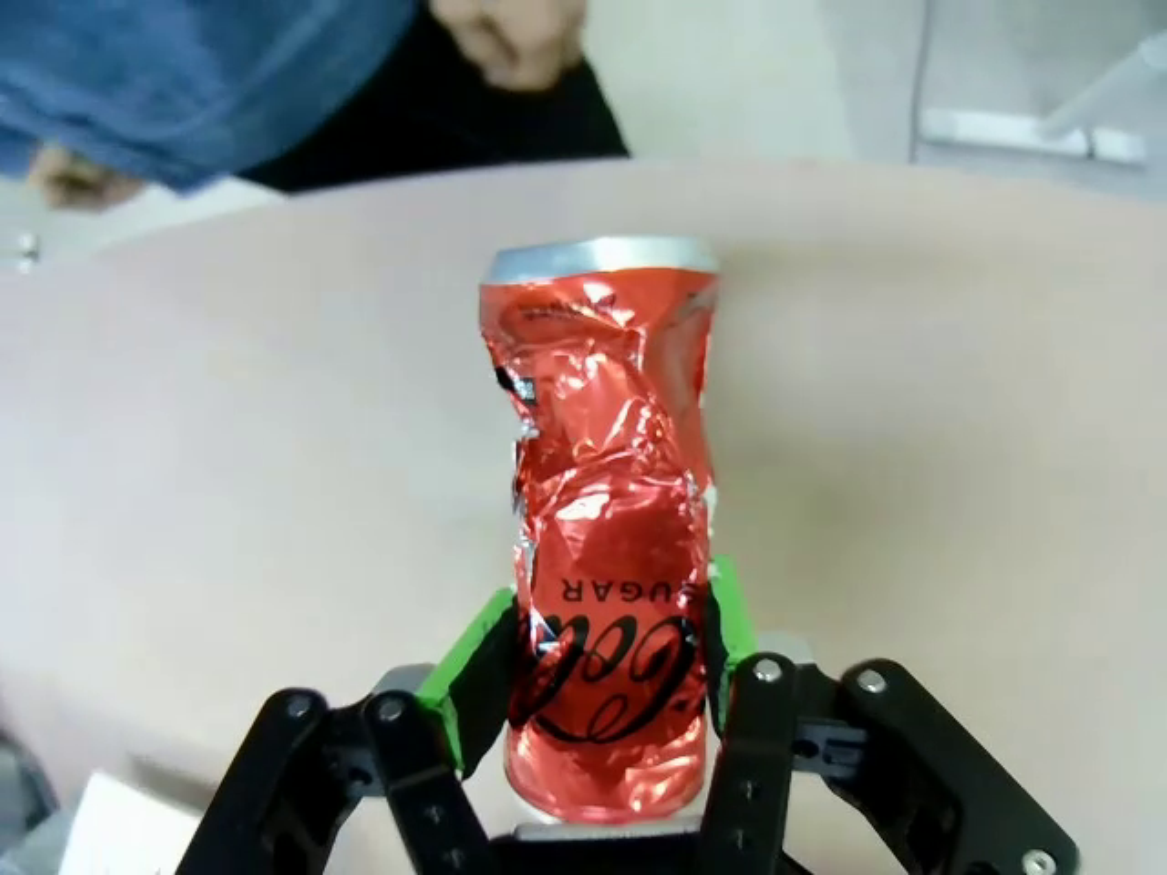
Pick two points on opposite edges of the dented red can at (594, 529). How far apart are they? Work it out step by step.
Physical span ≈ 3.8 cm
Edge pixels: (520, 529), (708, 529)
Apparent span = 708 - 520 = 188 px
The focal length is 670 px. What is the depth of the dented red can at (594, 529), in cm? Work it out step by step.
Distance = focal length * physical span / apparent span = 670 * 3.8 / 188 = 13.5 cm
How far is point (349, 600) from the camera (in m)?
0.260
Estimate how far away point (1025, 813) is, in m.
0.065
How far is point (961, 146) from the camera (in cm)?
93.4
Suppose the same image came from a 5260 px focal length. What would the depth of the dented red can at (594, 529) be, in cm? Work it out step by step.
Distance = focal length * physical span / apparent span = 5260 * 3.8 / 188 = 106.3 cm
